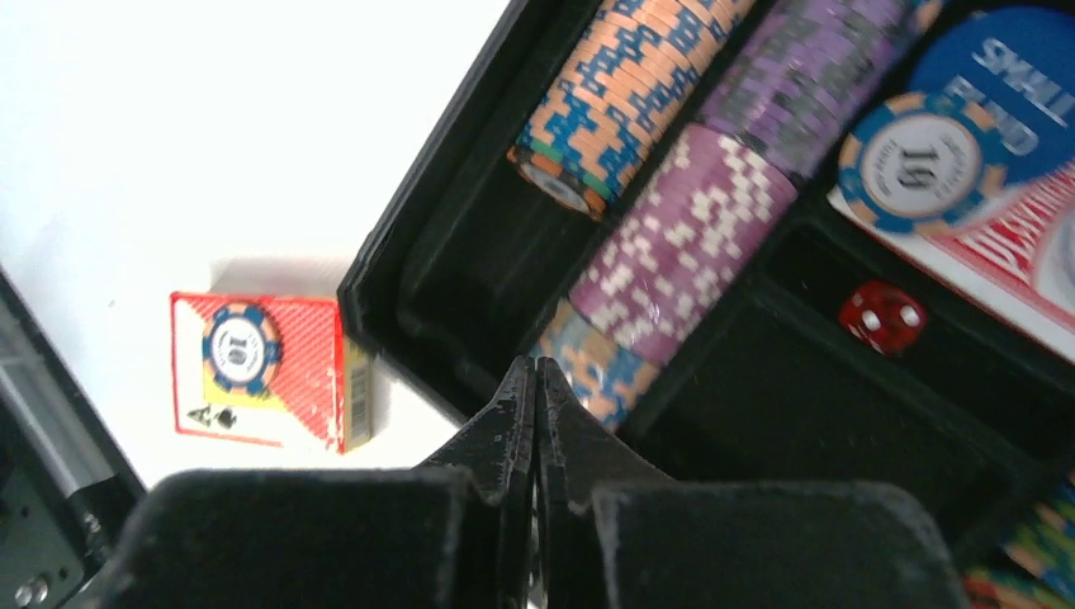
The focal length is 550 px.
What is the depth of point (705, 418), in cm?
19.7
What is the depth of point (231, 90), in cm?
25.2
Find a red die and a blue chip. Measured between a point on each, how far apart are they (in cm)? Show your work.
Red die: at (882, 316), depth ≈ 17.0 cm
Blue chip: at (923, 155), depth ≈ 15.3 cm
Gap across the image ≈ 4.6 cm
Depth gap = 17.0 - 15.3 = 1.7 cm
Total distance = sqrt(gap across the image^2 + depth gap^2) = sqrt(4.6^2 + 1.7^2) = 4.9 cm
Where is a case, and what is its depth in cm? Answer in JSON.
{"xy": [773, 405], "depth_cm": 19.0}
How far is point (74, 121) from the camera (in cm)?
27.9
